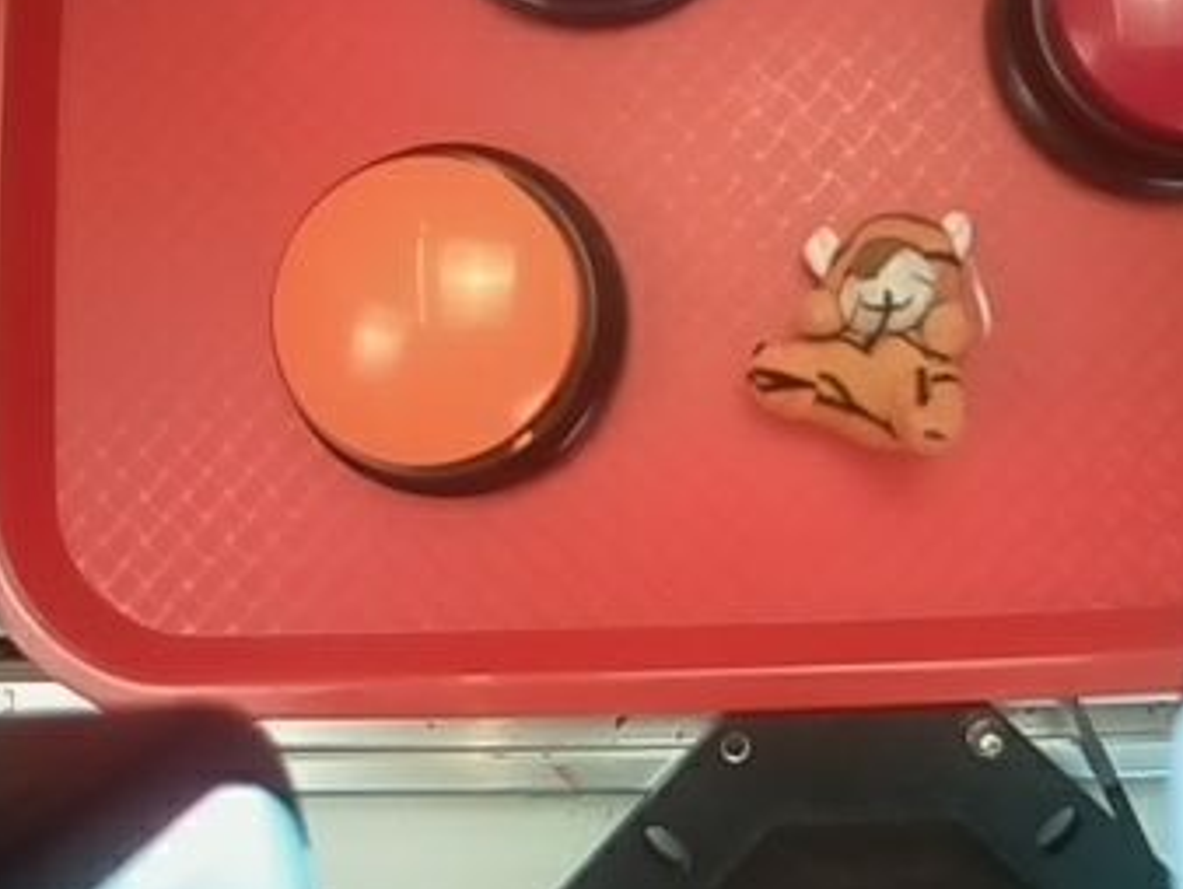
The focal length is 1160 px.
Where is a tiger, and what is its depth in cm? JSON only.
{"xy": [887, 323], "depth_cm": 26.5}
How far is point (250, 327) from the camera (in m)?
0.292
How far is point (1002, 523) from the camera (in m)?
0.292
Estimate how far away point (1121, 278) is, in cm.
29.7
